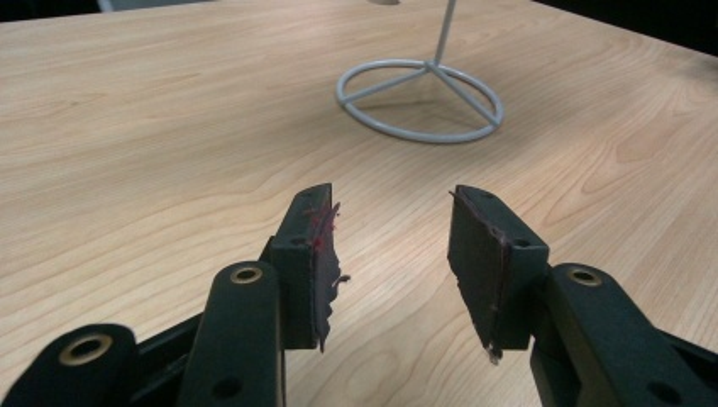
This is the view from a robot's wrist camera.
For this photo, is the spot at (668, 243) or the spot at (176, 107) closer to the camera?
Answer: The spot at (668, 243).
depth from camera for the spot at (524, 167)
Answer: 24.9 cm.
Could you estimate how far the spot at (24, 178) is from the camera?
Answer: 20.3 cm.
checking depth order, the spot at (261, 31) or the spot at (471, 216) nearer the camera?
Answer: The spot at (471, 216).
